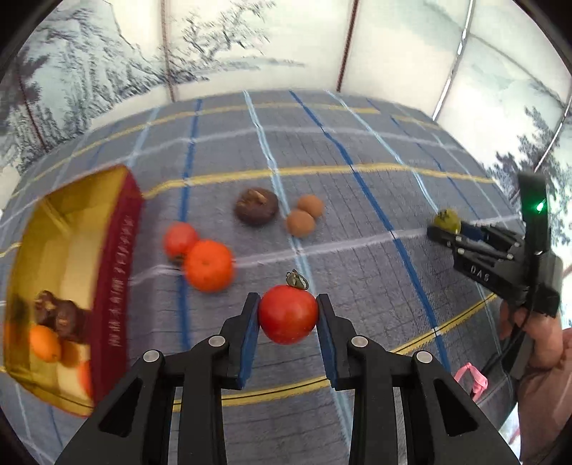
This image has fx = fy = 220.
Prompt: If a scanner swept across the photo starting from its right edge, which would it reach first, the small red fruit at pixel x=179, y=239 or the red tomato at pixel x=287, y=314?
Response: The red tomato.

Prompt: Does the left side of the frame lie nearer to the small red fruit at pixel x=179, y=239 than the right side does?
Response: Yes.

